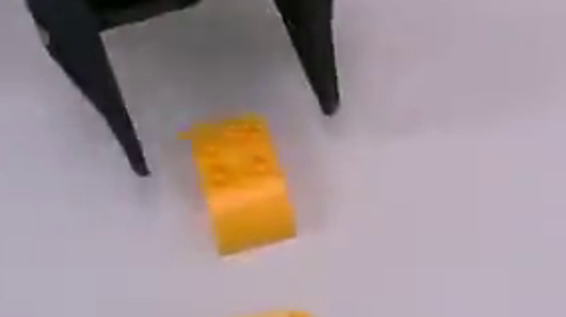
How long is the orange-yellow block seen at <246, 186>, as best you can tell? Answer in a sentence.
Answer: I'd put the orange-yellow block seen at <246, 186> at 53 millimeters.
